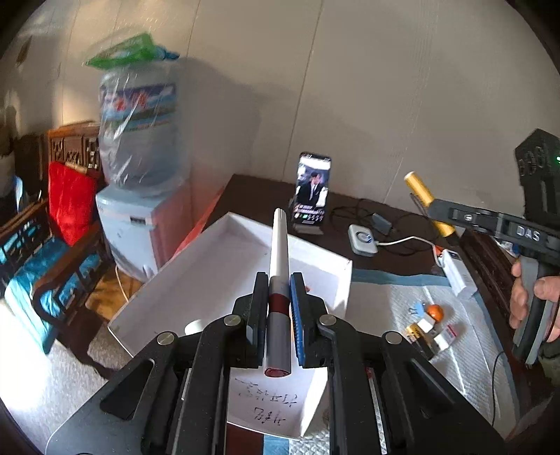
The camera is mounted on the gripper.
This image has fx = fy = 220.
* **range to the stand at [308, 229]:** 47.1 cm.
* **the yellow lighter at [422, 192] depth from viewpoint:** 15.9 cm.
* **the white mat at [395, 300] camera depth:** 35.5 cm.
